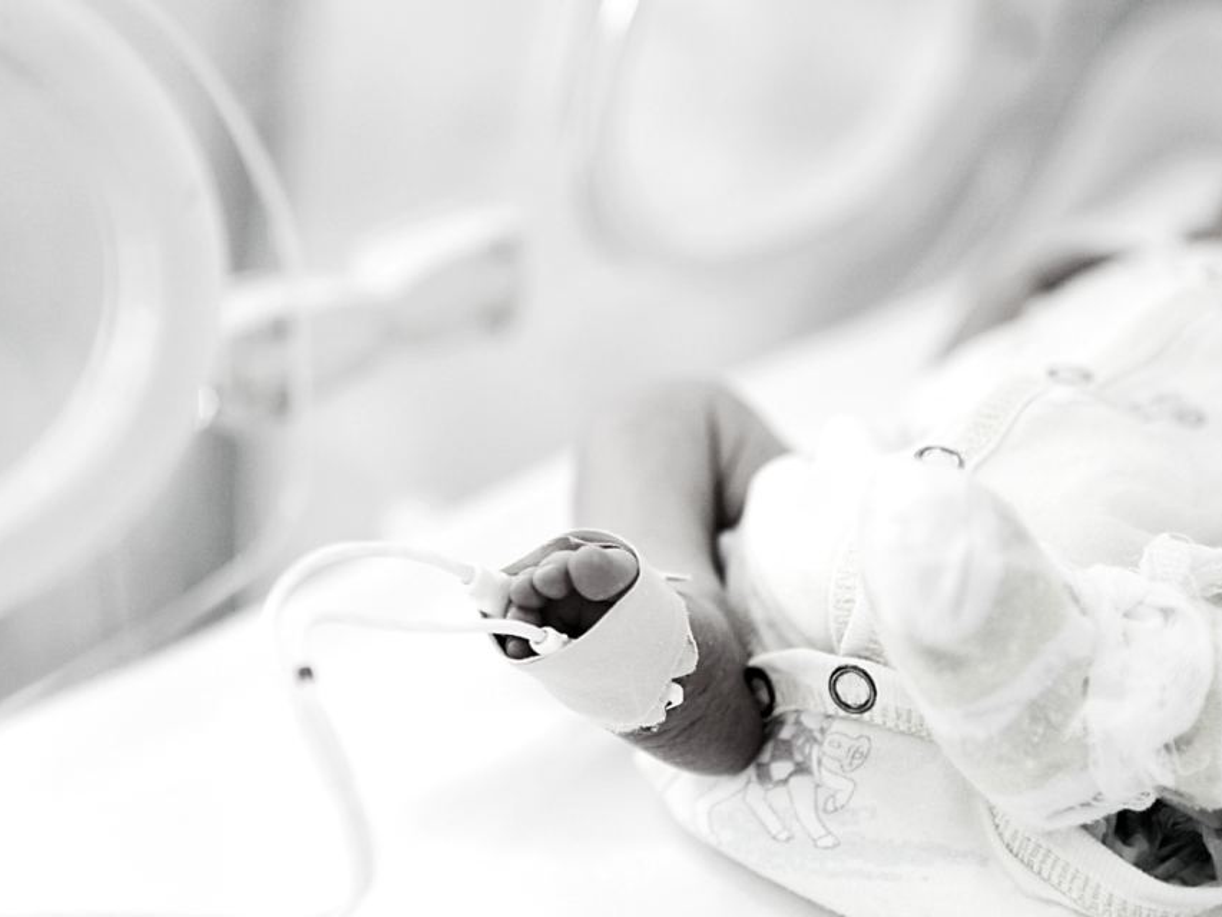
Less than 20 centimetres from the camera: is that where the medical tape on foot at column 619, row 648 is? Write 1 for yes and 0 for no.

0

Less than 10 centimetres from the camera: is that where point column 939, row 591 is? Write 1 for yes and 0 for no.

0

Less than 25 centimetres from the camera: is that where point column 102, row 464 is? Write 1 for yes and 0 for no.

0

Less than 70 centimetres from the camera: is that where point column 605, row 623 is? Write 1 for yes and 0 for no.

1

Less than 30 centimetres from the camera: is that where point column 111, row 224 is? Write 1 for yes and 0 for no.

0

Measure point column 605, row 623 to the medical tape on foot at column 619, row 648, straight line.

0.2 inches

